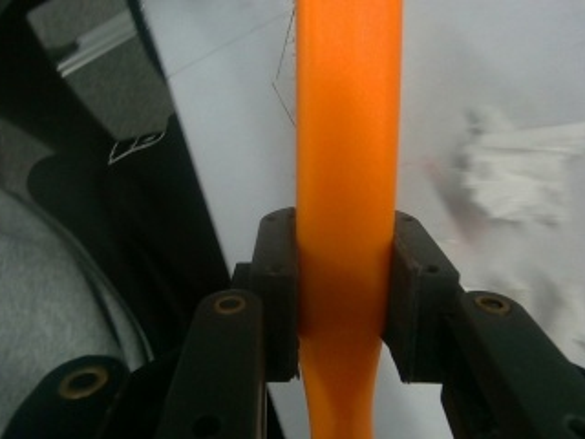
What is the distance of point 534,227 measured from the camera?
0.537 ft

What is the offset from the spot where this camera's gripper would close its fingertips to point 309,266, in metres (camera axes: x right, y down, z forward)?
(-0.007, 0.004, -0.023)

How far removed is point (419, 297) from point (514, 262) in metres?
0.111

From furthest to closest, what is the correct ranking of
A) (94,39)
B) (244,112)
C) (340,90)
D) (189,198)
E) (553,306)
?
(94,39) > (189,198) > (244,112) > (553,306) > (340,90)

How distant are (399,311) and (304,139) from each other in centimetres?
4.1

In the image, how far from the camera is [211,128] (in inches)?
8.59

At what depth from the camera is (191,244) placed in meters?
0.292

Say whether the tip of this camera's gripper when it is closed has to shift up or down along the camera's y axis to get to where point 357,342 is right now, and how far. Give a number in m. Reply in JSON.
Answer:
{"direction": "down", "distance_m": 0.022}

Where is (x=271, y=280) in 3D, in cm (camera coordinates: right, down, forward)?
(-0.4, 1.2, 7.6)

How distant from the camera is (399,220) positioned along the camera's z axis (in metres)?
0.101

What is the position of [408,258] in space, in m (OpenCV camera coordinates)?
(0.024, 0.008, 0.080)

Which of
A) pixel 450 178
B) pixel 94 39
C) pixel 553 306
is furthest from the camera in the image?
pixel 94 39

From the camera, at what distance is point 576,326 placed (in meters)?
0.152

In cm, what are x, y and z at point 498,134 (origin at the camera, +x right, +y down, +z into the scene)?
(9.3, -3.8, 17.6)

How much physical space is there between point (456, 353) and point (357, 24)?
0.065 m

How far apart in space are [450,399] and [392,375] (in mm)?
99

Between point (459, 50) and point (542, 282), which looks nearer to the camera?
point (542, 282)

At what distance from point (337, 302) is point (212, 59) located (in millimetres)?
185

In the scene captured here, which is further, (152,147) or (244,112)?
(152,147)

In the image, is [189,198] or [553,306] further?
[189,198]

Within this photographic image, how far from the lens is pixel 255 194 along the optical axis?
0.665ft

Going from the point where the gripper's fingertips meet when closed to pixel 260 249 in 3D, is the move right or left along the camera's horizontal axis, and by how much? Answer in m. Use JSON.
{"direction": "left", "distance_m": 0.018}

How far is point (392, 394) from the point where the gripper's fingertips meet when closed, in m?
0.090

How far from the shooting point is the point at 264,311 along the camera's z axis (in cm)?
7.8

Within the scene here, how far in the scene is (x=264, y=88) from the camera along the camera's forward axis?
21.5 centimetres

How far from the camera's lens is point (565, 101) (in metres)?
0.172

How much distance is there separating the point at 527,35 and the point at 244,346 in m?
0.200
